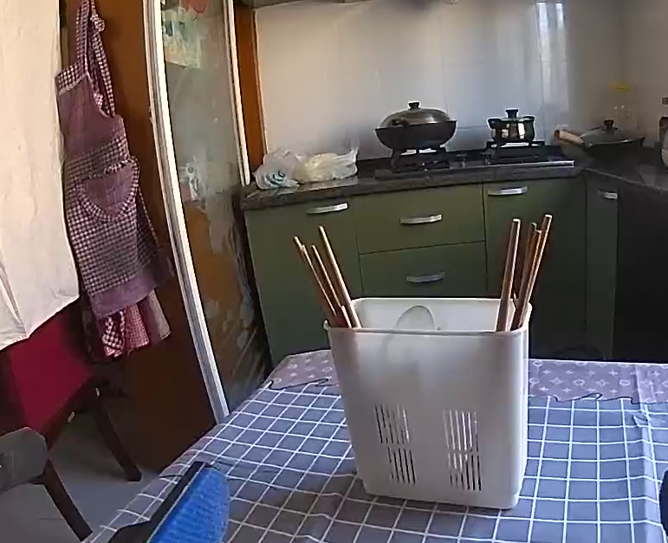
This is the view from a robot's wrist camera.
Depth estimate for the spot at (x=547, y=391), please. 53.1 centimeters or so.
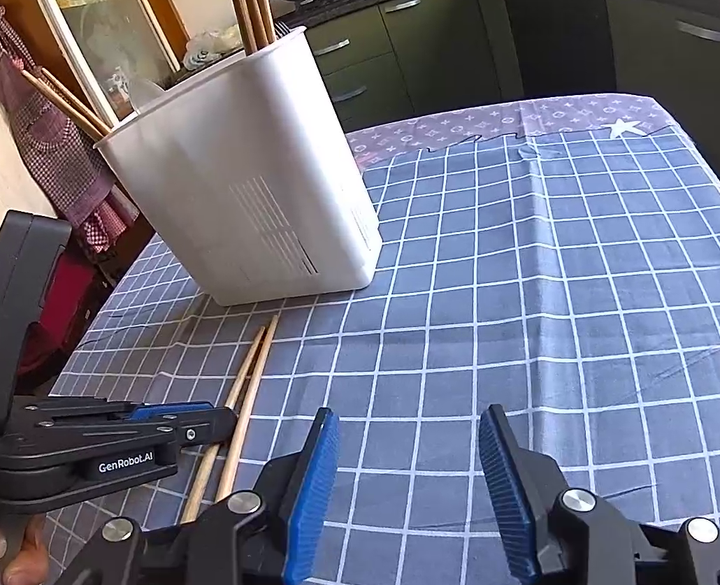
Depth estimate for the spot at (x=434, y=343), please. 22.2 centimeters or so.
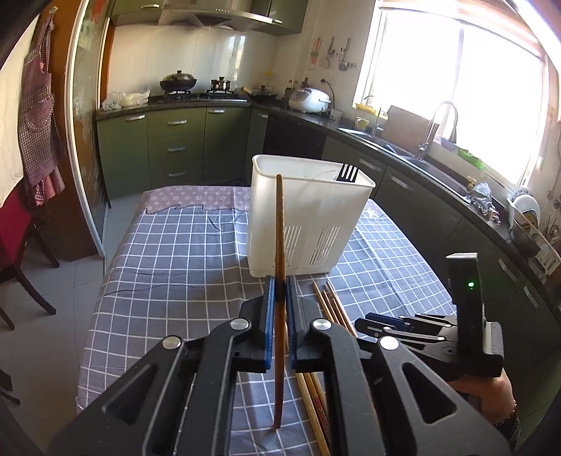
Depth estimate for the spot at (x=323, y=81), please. 156.8 centimeters or so.
